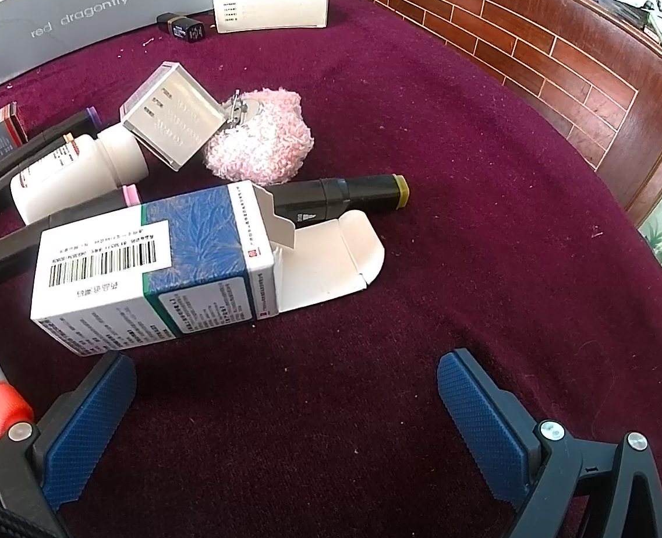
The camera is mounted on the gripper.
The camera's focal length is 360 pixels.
Which object has the greater depth, the spot at (237, 310) or the spot at (68, 283)?
Options: the spot at (237, 310) | the spot at (68, 283)

the spot at (237, 310)

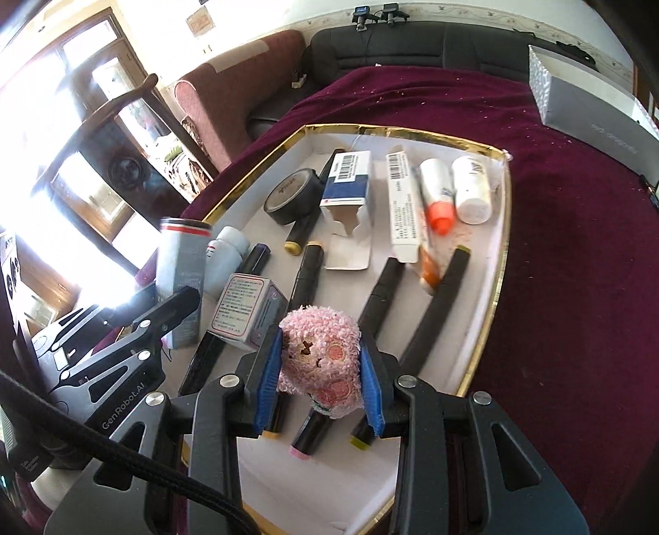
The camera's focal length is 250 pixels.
Which object has the greater depth, the spot at (348, 289) or the spot at (286, 424)?
Options: the spot at (286, 424) | the spot at (348, 289)

the spot at (348, 289)

